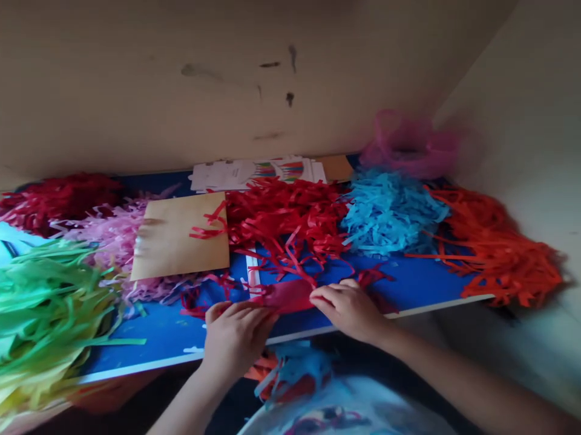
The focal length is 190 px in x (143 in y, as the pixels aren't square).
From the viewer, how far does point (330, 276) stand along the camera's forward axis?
0.387 meters

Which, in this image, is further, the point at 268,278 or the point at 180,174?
the point at 180,174

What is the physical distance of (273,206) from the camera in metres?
0.452

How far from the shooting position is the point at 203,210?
1.393ft

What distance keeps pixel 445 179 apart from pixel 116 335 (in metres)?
0.863

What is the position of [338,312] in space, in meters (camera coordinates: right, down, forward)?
(0.074, 0.193, 0.288)

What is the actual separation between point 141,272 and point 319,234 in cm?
34.2

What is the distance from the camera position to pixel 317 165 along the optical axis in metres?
0.567

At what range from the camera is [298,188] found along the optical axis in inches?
17.40

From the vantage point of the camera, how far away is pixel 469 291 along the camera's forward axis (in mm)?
355

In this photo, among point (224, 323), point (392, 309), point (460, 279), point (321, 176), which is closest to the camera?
point (224, 323)

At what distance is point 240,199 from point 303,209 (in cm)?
14.9

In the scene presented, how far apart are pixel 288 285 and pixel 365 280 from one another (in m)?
0.149

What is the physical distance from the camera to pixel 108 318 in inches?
13.16

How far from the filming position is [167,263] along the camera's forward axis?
356 millimetres

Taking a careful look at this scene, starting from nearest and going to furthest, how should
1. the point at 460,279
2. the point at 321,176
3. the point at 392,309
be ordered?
the point at 392,309, the point at 460,279, the point at 321,176

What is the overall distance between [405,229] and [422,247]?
9.1cm

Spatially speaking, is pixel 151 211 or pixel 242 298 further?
pixel 151 211

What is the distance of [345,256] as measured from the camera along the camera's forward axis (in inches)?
15.95

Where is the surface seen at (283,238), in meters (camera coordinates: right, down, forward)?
(-0.016, 0.063, 0.436)

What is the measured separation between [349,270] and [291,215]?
199 mm

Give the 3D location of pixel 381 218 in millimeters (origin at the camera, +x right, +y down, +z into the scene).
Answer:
(183, 1, 375)

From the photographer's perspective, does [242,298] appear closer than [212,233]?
Yes
